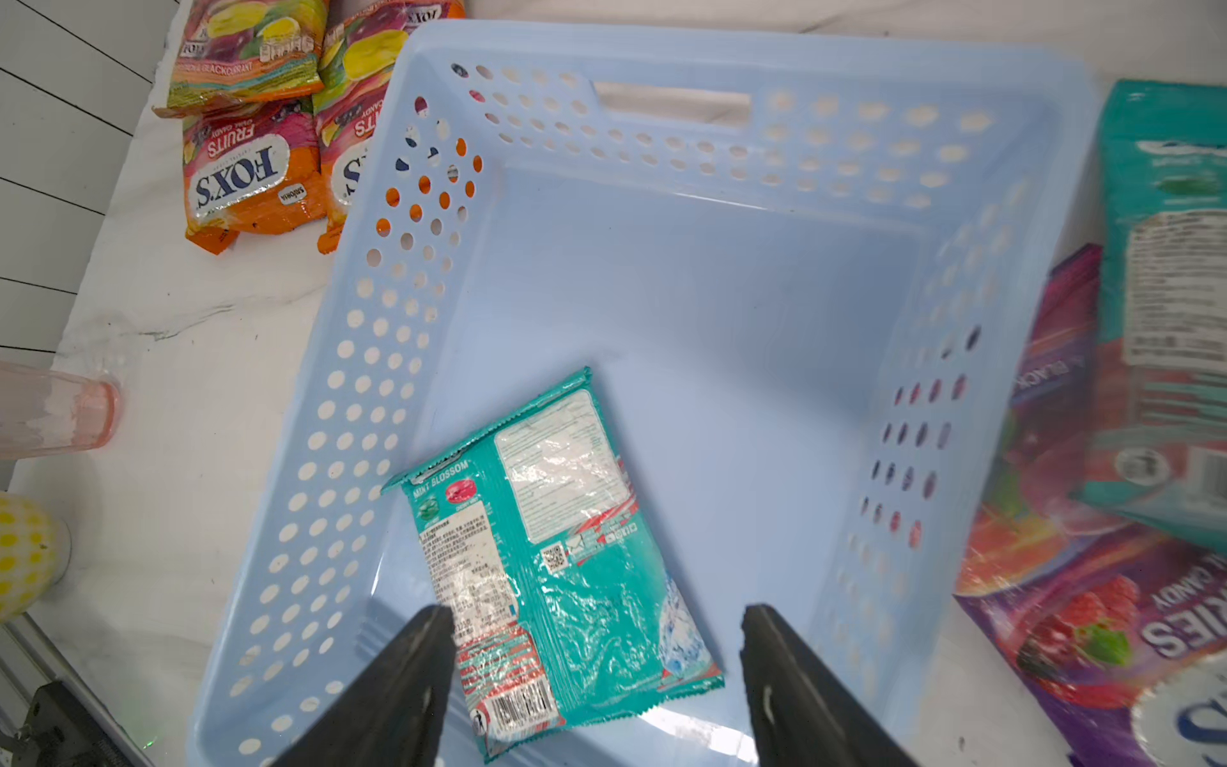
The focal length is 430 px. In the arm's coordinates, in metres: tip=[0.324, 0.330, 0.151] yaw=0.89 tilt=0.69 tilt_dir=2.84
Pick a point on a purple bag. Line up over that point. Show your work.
Purple bag: at (1061, 583)
Spot straight below the gripper: (672, 534)
Offset right in the picture ~ 0.144 m
Offset up in the picture ~ -0.005 m
Picture right, in the arm's axes = (cos(yaw), sin(yaw)) = (cos(0.89), sin(0.89)) = (0.629, 0.777)
Picture up, in the arm's axes = (-sin(yaw), cos(yaw)) = (-0.777, 0.629)
Move = offset right * picture right + offset up * picture up = 0.144 * (0.629, 0.777) + (-0.005) * (-0.777, 0.629) = (0.094, 0.109) m
New position = tip + move = (0.324, 0.330) + (0.094, 0.109) = (0.418, 0.439) m
Length of the move = sqrt(0.094**2 + 0.109**2) = 0.144 m
Already lined up (within 0.02 m)? 0.144 >= 0.02, so no
